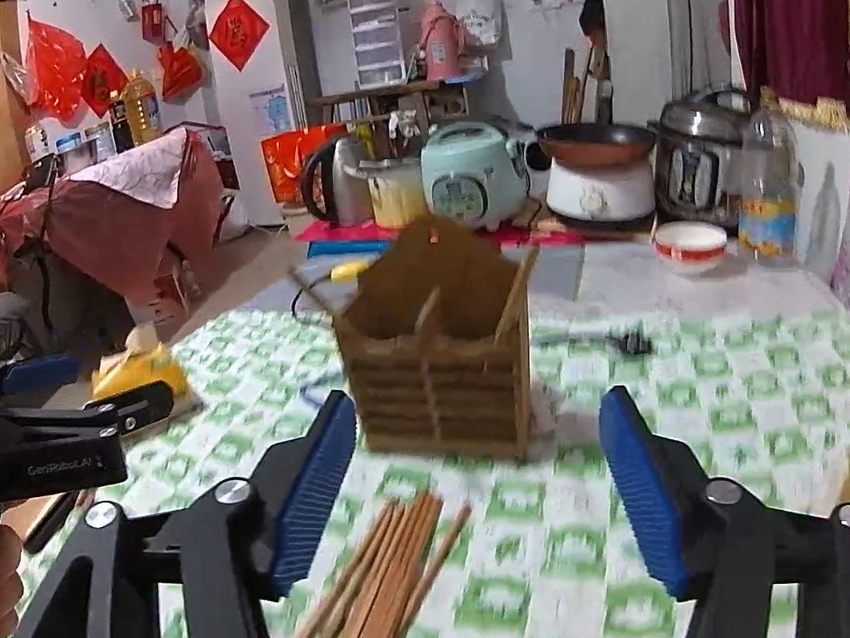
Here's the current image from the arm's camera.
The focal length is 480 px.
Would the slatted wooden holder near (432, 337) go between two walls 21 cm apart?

yes

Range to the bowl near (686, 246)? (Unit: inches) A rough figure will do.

26 in

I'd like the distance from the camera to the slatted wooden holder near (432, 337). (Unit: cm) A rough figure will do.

35 cm

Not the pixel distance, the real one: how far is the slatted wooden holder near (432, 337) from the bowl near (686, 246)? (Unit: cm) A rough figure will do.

48 cm

